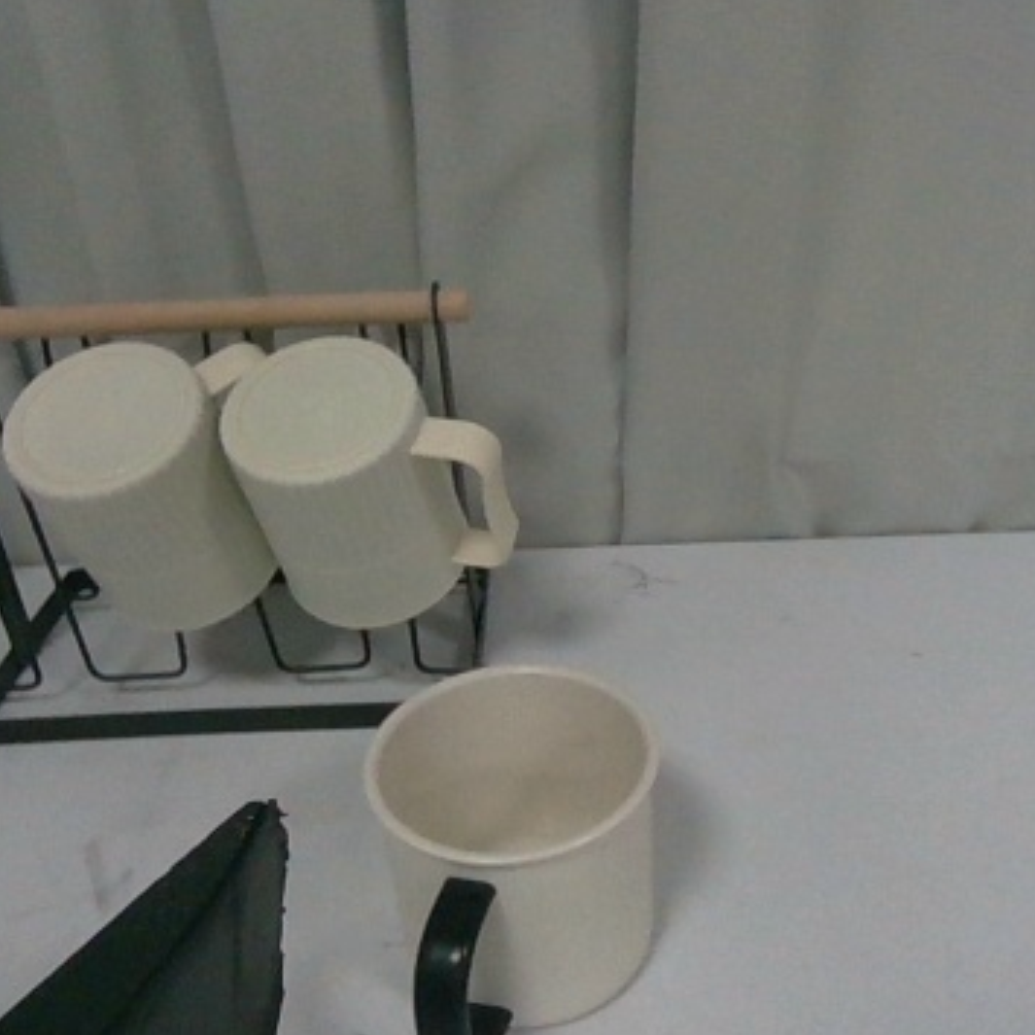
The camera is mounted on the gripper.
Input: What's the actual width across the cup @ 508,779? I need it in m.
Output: I'd say 0.079 m.
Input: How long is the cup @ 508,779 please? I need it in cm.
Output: 11.9 cm.
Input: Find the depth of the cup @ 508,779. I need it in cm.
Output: Roughly 43.0 cm.
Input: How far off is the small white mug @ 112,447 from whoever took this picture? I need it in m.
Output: Somewhere near 0.418 m.
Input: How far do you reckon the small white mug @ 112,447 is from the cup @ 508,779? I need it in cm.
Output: Estimated: 18.8 cm.
